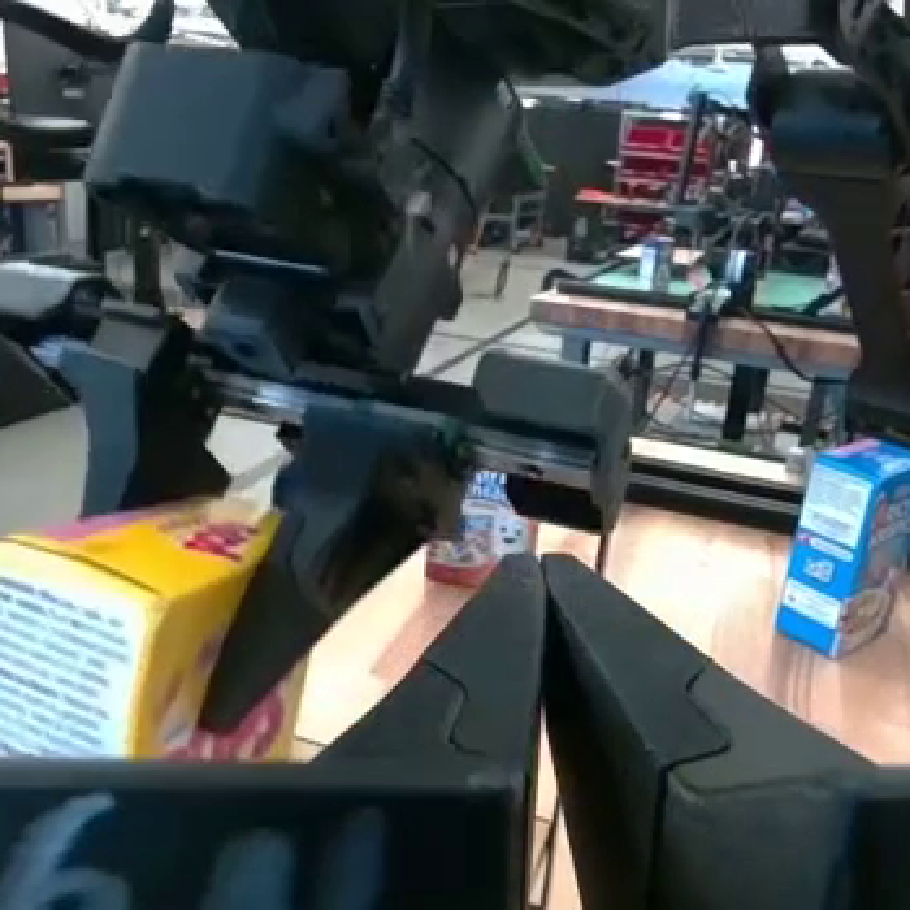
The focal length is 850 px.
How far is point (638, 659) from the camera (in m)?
0.075
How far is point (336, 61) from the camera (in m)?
0.217
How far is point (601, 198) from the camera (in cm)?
453.0
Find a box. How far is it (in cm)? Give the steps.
Position in the image: (872, 477)
Edge pixels: (819, 650), (881, 443)
Size in the image = sqrt((881 - 819)^2 + (650 - 443)^2) = 216 px
True size: about 13.2 cm
Depth = focal length * true size / size in the image = 850 * 13.2 / 216 = 51.9 cm
